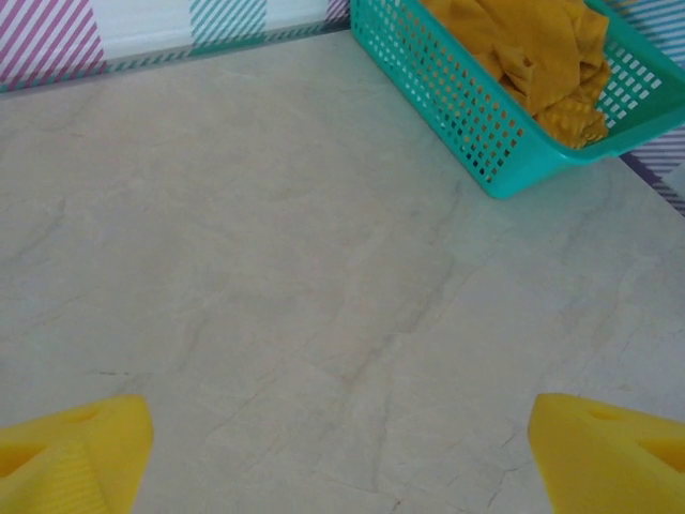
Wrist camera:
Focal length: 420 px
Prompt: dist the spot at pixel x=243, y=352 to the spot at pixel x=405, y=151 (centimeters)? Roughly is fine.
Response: 26 cm

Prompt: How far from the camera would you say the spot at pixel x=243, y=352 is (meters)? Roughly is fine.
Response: 0.29 m

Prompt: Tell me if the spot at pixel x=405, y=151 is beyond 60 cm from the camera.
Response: no

